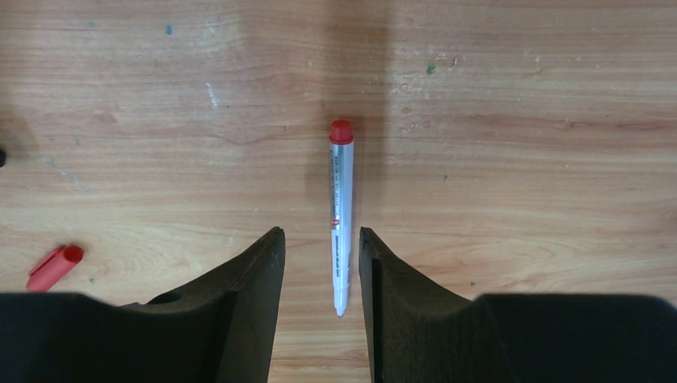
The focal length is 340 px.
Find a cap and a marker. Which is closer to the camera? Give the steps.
Cap: pixel (54, 266), depth ~ 19.1 cm
Marker: pixel (341, 215), depth ~ 17.0 cm
Depths: 17.0 < 19.1
Closer to the camera: marker
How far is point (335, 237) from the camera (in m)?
0.179
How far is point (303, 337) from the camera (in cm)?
24.3
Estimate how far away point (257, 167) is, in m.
0.166
